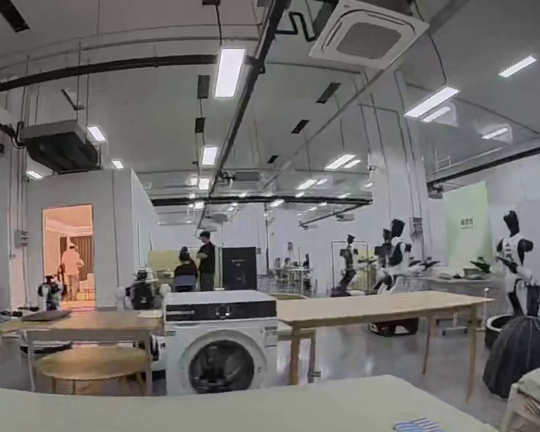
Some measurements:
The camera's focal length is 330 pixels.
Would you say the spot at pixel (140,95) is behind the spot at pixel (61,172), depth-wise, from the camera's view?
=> Yes.
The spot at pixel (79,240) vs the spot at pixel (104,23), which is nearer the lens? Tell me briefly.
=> Pretty sure it's the spot at pixel (104,23).
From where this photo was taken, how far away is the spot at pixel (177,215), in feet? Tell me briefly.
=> The camera is 28.5 feet from the spot at pixel (177,215).
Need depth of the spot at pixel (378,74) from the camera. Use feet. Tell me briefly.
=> The depth is 18.4 feet.
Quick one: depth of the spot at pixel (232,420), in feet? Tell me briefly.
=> Looks like 2.7 feet.
